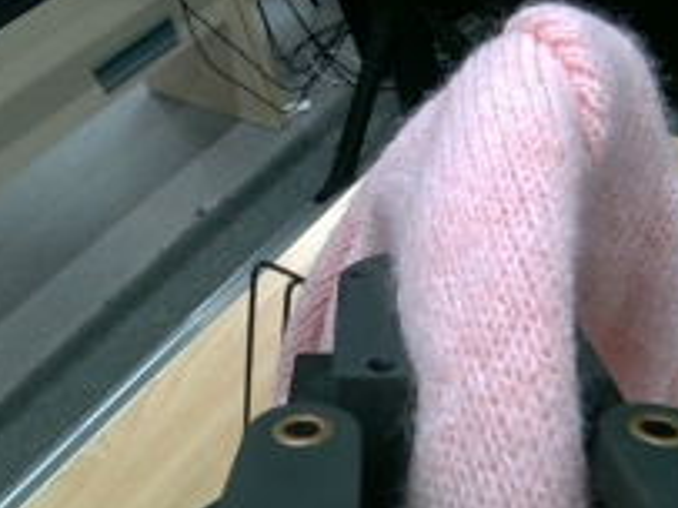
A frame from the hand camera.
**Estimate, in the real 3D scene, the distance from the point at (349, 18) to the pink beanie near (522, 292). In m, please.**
~1.63 meters.

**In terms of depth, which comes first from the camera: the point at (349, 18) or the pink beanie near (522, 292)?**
The pink beanie near (522, 292).

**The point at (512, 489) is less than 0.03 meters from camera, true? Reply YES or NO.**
NO.

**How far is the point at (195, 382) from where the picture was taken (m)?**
~0.57 meters.

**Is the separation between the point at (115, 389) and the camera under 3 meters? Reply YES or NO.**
YES.

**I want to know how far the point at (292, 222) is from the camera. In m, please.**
~1.59 meters.

